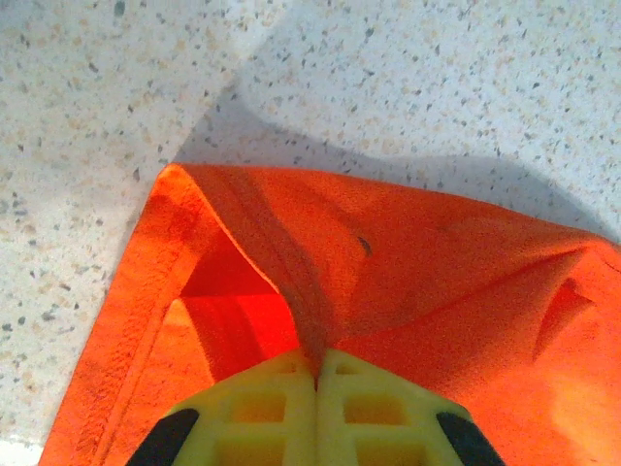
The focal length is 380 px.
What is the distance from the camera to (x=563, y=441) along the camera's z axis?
19.8cm

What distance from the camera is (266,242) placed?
0.105 metres

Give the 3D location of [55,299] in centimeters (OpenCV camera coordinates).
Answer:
(-8.9, 2.3, 13.0)

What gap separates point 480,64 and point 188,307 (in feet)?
0.545

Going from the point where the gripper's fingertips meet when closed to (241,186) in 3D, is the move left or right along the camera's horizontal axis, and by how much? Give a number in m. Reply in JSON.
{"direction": "left", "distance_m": 0.023}

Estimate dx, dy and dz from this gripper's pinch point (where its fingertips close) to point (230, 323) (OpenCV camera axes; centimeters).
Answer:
(-2.8, -0.3, 3.4)

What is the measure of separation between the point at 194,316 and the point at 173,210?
0.122 ft

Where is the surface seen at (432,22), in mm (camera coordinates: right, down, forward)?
(54, -93, 166)

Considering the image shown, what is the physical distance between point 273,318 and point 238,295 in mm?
16

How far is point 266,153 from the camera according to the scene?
0.486 ft

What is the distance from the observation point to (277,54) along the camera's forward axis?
0.147 metres

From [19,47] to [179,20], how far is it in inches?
2.03

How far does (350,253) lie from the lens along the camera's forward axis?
0.138 m

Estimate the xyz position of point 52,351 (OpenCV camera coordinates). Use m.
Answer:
(-0.090, 0.042, 0.131)

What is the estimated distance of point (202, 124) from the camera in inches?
5.52

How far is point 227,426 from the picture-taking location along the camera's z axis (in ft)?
0.195

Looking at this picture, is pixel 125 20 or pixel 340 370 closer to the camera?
pixel 340 370

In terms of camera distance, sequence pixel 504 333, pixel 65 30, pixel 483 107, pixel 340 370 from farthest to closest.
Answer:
pixel 483 107 > pixel 504 333 > pixel 65 30 > pixel 340 370

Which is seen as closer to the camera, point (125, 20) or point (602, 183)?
point (125, 20)

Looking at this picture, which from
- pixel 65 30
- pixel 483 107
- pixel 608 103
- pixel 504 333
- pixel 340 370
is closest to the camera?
pixel 340 370

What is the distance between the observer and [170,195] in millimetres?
131

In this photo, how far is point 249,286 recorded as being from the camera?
5.26 inches

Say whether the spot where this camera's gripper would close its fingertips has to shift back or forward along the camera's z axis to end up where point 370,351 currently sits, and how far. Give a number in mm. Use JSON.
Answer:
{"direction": "forward", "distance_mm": 43}

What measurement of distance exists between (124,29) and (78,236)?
0.074 metres

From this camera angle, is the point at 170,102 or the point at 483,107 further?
the point at 483,107

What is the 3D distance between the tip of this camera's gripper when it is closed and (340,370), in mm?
14

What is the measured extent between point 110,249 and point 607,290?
0.749 feet
